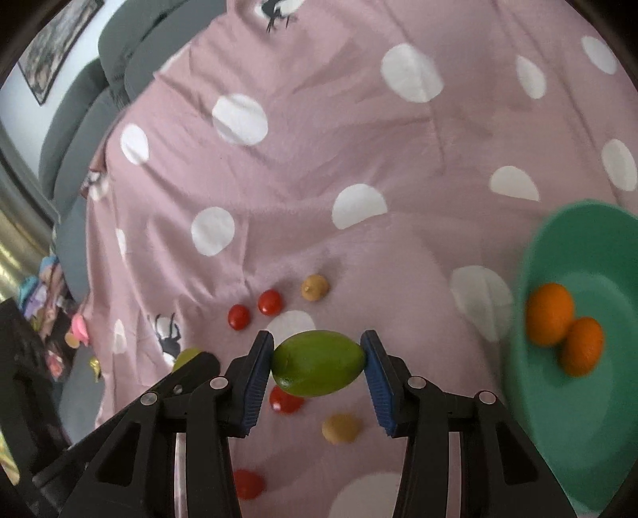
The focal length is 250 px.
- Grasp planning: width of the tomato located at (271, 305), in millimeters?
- about 28mm
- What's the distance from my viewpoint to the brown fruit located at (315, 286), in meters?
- about 0.24m
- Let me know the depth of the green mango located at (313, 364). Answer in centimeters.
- about 10cm
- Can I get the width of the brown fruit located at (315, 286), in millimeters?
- about 29mm
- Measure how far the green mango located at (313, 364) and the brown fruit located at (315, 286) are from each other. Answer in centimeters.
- about 14cm
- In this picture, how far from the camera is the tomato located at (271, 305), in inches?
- about 10in
